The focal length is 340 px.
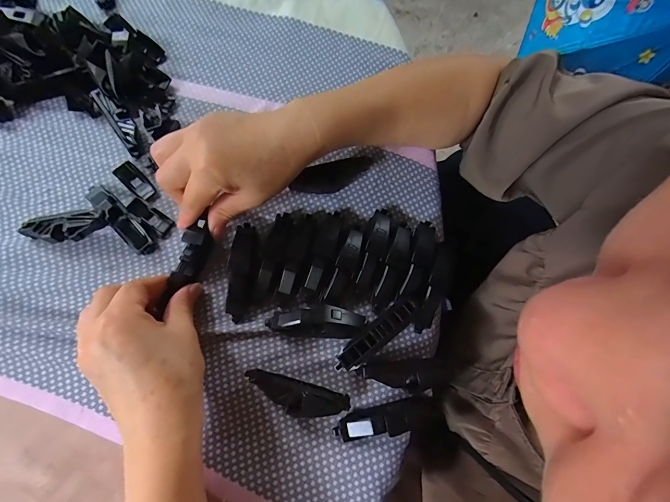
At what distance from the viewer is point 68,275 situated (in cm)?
28.6

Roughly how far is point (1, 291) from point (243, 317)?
19.4cm

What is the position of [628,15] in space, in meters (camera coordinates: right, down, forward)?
(0.827, -0.664, 0.965)

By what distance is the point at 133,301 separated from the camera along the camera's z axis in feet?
0.740

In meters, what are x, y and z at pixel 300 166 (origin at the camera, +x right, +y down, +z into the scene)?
(-0.026, -0.063, 0.256)

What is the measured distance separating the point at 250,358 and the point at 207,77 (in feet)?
0.914

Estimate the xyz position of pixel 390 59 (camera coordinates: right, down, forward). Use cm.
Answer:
(5.9, -20.2, 36.2)

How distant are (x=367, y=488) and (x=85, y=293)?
0.269 metres

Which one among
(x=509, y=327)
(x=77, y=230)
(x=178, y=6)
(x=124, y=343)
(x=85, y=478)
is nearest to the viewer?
(x=124, y=343)

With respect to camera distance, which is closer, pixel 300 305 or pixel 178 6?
pixel 300 305

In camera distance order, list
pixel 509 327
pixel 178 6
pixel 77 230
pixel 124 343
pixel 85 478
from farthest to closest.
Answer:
pixel 178 6 → pixel 509 327 → pixel 77 230 → pixel 85 478 → pixel 124 343

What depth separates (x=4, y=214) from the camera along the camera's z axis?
29.6cm

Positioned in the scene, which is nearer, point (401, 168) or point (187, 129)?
point (187, 129)

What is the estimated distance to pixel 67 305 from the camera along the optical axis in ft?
0.914

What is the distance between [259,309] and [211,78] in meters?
0.240

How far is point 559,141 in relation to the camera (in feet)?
0.835

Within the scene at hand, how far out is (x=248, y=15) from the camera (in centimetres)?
37.4

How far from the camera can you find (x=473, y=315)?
33.9 cm

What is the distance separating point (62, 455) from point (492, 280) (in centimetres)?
37.3

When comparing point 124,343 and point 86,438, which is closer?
point 124,343

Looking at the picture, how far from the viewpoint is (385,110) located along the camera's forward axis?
0.269 m

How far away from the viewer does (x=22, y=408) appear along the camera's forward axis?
25.7 centimetres

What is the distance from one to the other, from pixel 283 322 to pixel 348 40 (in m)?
0.304
